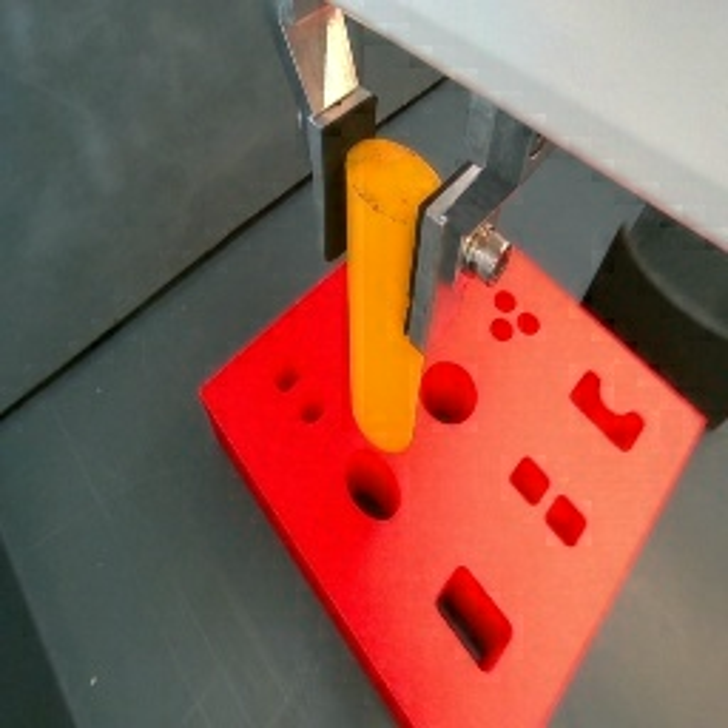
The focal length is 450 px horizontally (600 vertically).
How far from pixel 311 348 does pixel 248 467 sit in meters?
0.073

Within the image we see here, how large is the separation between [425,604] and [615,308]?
0.241 metres

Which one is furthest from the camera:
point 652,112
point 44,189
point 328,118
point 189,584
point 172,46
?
point 172,46

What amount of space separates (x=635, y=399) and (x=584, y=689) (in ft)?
0.448

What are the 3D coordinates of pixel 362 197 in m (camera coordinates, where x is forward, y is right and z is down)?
(0.127, 0.002, -0.036)

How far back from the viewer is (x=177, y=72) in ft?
1.186

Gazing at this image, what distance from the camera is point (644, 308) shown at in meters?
0.330

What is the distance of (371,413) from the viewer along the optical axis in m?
0.184

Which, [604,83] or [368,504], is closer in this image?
[604,83]

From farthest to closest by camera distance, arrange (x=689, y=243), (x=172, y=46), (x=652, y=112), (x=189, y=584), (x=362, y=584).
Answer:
(x=689, y=243)
(x=172, y=46)
(x=189, y=584)
(x=362, y=584)
(x=652, y=112)

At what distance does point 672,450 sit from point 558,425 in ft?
0.226

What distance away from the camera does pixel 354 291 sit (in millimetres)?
152

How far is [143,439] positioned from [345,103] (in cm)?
25.7

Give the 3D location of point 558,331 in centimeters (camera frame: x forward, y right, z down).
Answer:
(30.5, 14.0, -1.9)

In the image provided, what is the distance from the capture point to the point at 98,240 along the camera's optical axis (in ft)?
1.123

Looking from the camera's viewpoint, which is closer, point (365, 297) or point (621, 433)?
point (365, 297)

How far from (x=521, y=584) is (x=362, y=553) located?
85 mm

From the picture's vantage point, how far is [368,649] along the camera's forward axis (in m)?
0.220

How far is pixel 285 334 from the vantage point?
0.300 metres

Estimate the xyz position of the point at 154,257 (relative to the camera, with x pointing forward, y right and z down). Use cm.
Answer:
(36.6, -16.5, -6.8)

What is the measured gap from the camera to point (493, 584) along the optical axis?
234 millimetres

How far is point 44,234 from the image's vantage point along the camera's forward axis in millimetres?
323

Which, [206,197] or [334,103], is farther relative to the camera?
[206,197]
